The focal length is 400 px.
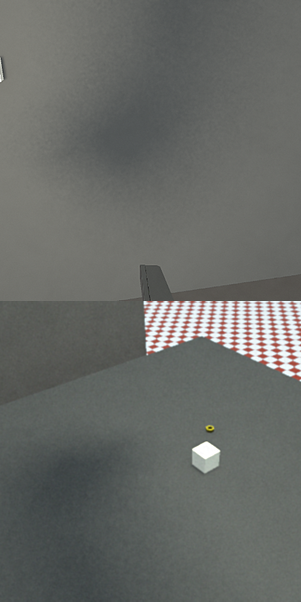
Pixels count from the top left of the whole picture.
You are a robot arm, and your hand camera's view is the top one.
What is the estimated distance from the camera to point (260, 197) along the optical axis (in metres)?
0.52

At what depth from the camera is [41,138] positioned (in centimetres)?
42.9

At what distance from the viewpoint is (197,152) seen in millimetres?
478

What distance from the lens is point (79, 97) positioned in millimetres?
428

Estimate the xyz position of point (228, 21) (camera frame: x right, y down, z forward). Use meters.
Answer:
(0.085, -0.141, 0.446)

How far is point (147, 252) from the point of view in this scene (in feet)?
1.63

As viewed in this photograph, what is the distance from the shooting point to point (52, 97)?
0.42 metres

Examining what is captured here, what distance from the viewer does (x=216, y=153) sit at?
485mm

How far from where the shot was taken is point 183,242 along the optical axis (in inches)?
19.93

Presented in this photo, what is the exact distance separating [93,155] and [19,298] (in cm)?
19.9

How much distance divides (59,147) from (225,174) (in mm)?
202

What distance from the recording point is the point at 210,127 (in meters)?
0.47

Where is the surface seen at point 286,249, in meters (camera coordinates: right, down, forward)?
(0.179, 0.130, 0.546)

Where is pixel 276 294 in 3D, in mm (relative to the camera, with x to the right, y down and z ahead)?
(261, 301, 865)
